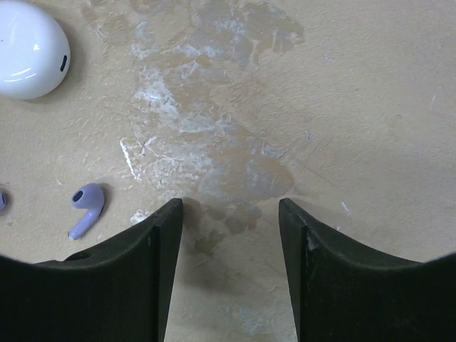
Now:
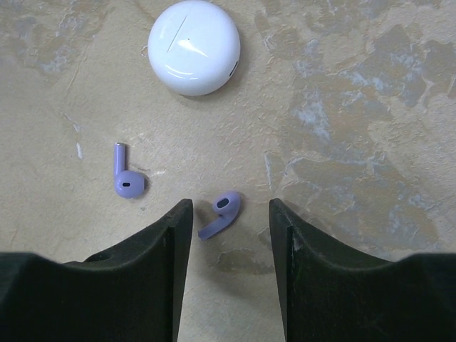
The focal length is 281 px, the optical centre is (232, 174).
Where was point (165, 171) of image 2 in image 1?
[25, 180]
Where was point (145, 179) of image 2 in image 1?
[6, 193]
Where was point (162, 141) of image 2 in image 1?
[14, 151]
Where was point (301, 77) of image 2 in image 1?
[138, 59]
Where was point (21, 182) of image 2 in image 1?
out of view
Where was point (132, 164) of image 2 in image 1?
out of view
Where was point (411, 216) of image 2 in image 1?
[267, 167]
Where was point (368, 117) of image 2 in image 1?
[208, 84]
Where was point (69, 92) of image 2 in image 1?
out of view
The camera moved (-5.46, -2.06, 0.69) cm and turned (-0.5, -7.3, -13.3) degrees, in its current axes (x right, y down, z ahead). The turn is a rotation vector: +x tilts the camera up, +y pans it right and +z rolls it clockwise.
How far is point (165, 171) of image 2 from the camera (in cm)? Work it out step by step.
In image 1: (25, 180)
Lens distortion: small
Corrected for the turn = (25, 180) rotated by (0.5, 7.3, 13.3) degrees = (79, 137)
Shift in x = 79 - 165 = -86 px
Pixels from centre = 79 - 232 = -153 px
Depth = (focal length * move right - pixels from centre * move ahead) / shift = (281 * (-5.46) - (-153) * 0.69) / (-86) = (-1534.26 - (-105.57)) / (-86) = -1428.69 / (-86) = 16.6 cm
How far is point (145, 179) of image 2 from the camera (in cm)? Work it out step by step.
In image 1: (6, 193)
Lens distortion: small
Corrected for the turn = (6, 193) rotated by (0.5, 7.3, 13.3) degrees = (61, 145)
Shift in x = 61 - 145 = -84 px
Pixels from centre = 61 - 232 = -171 px
Depth = (focal length * move right - pixels from centre * move ahead) / shift = (281 * (-5.46) - (-171) * 0.69) / (-84) = (-1534.26 - (-117.99)) / (-84) = -1416.27 / (-84) = 16.9 cm
